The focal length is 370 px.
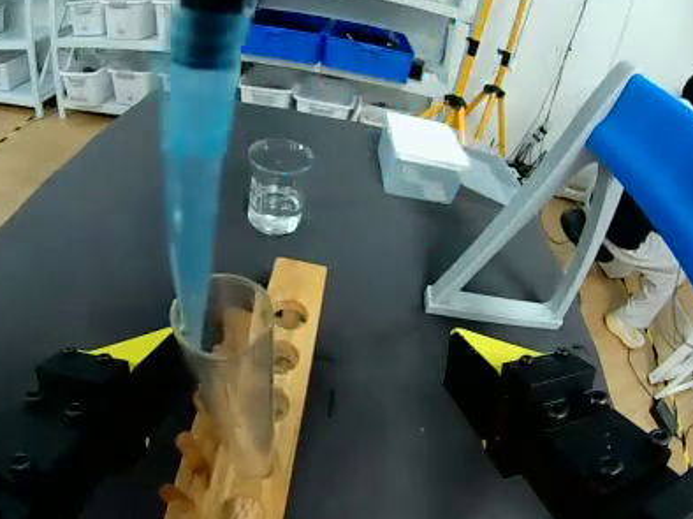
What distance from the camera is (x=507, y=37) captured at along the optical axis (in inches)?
70.87

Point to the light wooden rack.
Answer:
(289,400)

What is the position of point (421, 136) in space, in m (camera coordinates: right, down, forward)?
(0.104, -0.166, 0.482)

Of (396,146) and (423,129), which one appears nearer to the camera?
(396,146)

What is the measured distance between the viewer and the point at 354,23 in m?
1.847

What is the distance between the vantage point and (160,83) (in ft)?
5.679

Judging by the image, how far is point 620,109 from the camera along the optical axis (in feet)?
0.612

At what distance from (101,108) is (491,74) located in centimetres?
242.4

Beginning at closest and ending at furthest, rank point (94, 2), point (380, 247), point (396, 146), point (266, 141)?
point (266, 141) < point (380, 247) < point (396, 146) < point (94, 2)

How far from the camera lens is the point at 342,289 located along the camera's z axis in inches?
13.89

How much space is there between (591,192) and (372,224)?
2.589m

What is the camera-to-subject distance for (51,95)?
1780 mm

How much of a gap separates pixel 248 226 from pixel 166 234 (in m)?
0.090

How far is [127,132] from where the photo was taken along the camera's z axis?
46.6 centimetres

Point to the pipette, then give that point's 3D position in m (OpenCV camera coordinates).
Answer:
(211,57), at (-0.025, -0.037, 0.058)

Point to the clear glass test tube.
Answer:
(226,372)

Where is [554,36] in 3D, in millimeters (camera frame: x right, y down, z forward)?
(1382, -1350, 1781)

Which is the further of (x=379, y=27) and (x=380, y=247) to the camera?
(x=379, y=27)

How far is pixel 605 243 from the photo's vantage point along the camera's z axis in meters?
1.268

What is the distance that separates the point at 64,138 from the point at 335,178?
2.077 meters
